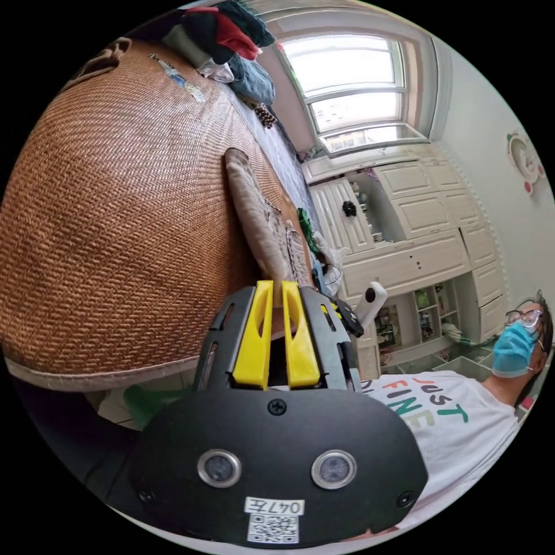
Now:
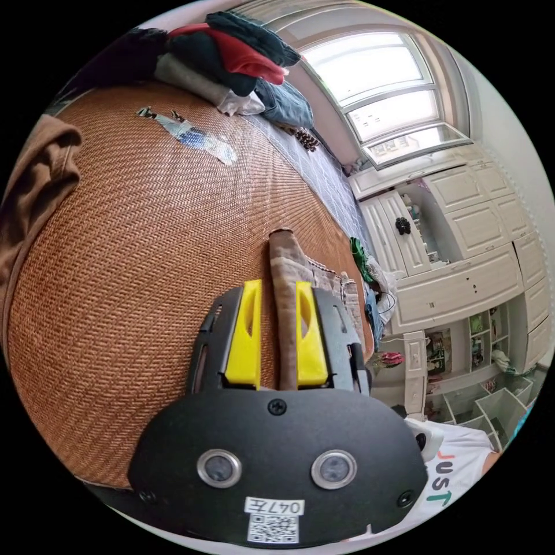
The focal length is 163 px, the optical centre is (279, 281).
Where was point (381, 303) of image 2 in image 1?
[327, 275]
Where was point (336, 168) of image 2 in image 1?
[291, 153]
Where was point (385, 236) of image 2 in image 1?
[332, 217]
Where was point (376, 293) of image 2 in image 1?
[322, 264]
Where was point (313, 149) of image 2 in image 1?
[270, 126]
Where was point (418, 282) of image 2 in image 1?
[363, 259]
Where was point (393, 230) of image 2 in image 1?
[340, 212]
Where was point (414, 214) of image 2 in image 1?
[362, 200]
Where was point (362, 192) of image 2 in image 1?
[313, 177]
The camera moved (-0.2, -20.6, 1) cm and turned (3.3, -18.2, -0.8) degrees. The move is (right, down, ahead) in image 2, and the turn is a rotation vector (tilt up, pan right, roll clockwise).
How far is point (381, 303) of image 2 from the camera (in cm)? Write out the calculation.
Same point in image 1: (327, 275)
Lens distortion: too large to triangulate
Estimated depth ≈ 167.9 cm
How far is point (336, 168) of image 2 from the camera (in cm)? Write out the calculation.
Same point in image 1: (291, 153)
Lens distortion: too large to triangulate
Estimated depth ≈ 234.3 cm
